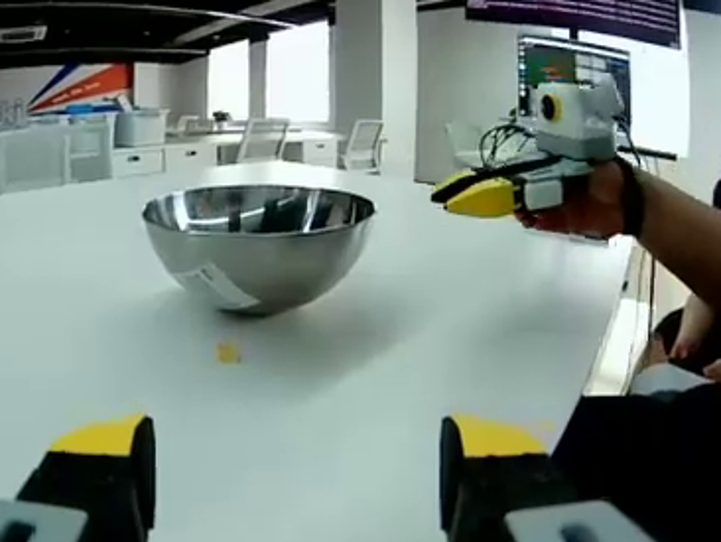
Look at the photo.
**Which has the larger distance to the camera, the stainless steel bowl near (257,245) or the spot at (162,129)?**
The spot at (162,129) is further away.

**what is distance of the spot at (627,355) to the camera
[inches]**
67.9 in from the camera.

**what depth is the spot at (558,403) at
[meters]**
Close to 0.249 m.

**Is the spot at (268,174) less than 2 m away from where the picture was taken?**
Yes

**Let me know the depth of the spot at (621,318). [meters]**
Its depth is about 2.137 m.

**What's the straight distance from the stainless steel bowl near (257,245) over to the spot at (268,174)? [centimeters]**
About 95.4 cm, straight-line.

